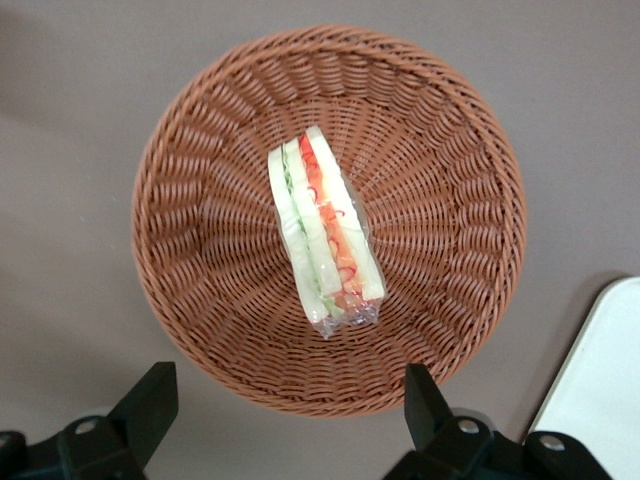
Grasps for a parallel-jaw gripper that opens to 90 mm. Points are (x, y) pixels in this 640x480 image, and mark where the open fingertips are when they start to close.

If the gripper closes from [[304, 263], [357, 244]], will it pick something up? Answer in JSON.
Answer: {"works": false, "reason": "too_narrow"}

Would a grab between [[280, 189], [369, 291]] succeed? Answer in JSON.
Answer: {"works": false, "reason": "finger_hits_object"}

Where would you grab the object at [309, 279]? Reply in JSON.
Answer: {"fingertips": [[267, 271], [387, 209]]}

